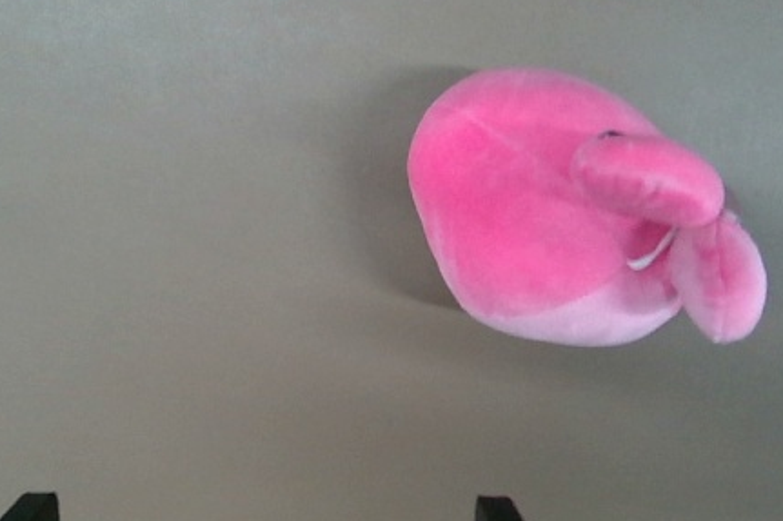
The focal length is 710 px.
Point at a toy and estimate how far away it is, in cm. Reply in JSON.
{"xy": [562, 222], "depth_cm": 33.3}
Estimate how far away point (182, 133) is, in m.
0.476
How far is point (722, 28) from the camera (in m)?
0.430
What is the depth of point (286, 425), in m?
0.524
